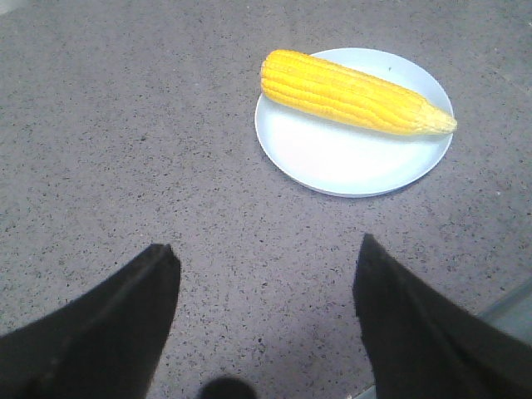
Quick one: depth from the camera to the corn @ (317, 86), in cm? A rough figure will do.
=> 37 centimetres
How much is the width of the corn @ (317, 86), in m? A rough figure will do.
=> 0.05 metres
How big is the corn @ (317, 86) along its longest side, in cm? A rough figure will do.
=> 18 centimetres
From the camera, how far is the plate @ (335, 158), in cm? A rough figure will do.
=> 38 centimetres
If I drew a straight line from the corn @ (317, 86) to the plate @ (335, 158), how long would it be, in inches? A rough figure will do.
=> 3 inches
